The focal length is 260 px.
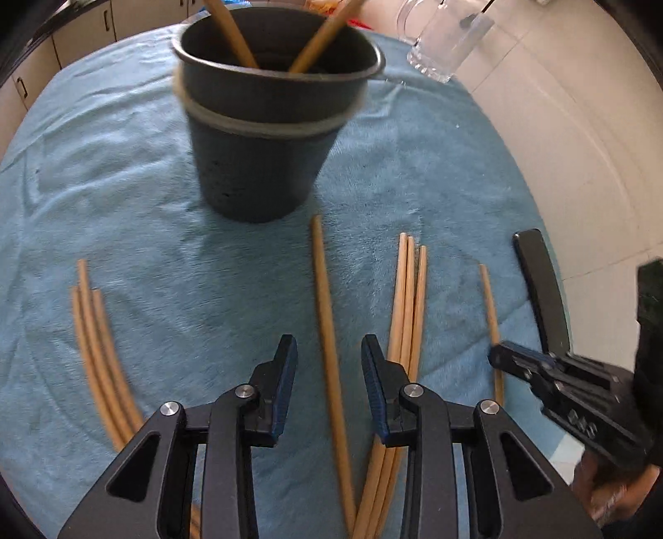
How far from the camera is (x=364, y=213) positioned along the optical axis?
16.5 cm

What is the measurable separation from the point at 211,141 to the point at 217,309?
83 millimetres

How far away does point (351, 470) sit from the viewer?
0.387 feet

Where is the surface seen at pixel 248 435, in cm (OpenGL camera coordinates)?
(-2.5, -4.9, -6.4)

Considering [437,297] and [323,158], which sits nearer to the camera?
[323,158]

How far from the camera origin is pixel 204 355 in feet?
0.381

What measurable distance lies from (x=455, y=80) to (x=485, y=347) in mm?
422

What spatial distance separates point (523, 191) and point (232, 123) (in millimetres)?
353

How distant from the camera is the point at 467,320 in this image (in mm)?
169

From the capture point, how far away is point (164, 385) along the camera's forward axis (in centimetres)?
10.5

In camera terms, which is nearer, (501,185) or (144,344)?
(144,344)

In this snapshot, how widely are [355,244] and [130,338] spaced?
14.5 centimetres

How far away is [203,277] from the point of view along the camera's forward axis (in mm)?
126

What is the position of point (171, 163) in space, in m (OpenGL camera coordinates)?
(-0.106, 0.075, -0.134)

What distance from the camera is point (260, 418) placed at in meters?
0.069

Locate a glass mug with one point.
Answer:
(446, 42)

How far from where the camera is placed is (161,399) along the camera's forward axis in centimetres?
10.2

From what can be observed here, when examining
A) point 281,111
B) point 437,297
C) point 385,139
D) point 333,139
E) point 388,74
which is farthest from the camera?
point 388,74
